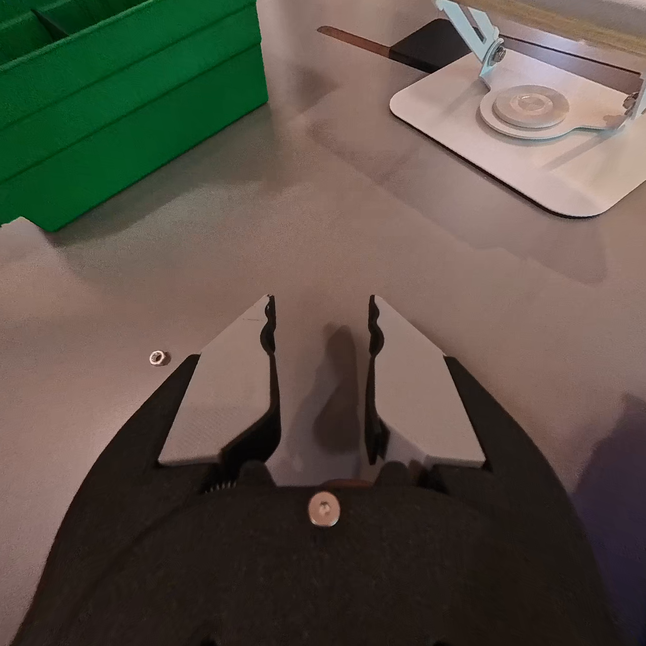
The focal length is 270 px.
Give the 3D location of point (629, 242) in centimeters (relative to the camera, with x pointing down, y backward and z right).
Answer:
(-5.8, -19.5, 22.0)

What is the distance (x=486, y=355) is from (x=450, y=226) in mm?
107

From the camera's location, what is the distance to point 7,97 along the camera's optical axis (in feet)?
0.586

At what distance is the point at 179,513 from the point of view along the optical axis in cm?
4.9

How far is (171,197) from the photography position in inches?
10.21

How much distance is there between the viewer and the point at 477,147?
24.5 cm

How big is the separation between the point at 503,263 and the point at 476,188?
7.8cm

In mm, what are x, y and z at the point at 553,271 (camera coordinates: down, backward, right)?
(-36, -191, 162)

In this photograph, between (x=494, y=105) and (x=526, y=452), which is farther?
(x=494, y=105)

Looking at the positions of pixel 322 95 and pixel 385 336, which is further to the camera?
pixel 322 95

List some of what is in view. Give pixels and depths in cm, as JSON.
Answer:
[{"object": "small silver nut", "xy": [159, 358], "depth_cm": 19.0}, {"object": "green bin", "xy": [133, 105], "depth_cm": 22.7}]

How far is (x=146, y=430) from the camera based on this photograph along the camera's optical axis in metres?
0.067

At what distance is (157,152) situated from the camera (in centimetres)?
26.5

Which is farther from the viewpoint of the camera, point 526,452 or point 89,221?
point 89,221

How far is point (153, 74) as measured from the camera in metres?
0.222

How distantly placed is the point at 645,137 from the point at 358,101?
0.847 ft

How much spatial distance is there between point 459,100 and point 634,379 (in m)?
0.288

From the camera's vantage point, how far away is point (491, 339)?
17.5cm
